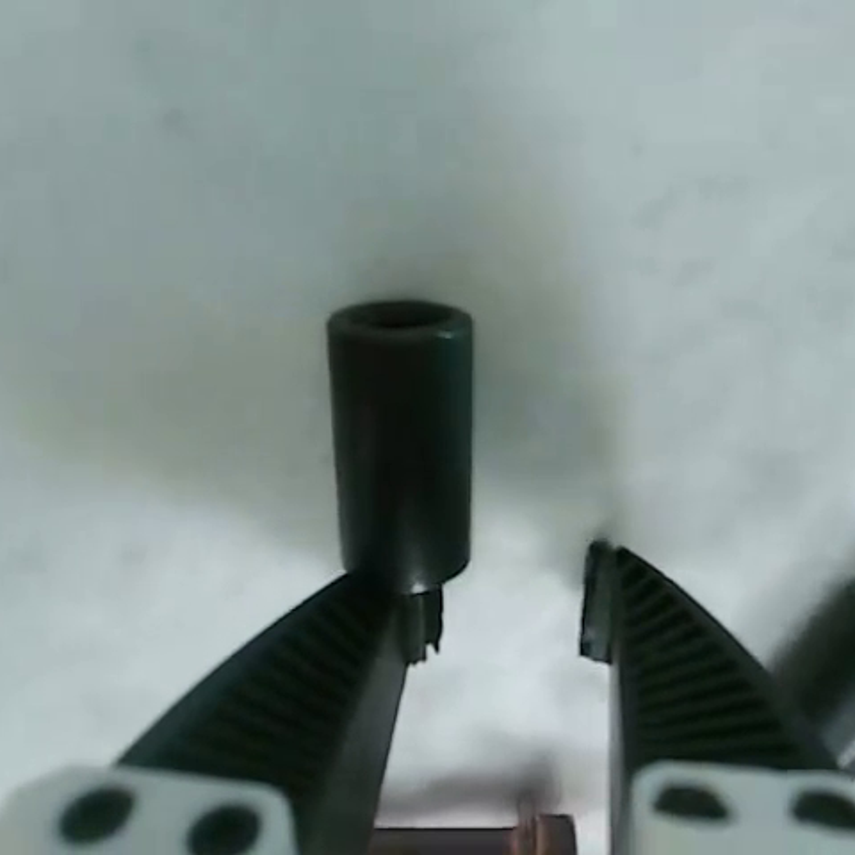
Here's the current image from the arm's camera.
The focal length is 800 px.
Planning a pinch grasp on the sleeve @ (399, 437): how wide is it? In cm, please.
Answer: 1.8
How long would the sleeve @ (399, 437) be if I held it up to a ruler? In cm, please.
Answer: 4.1
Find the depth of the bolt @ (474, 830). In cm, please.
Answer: 14.3
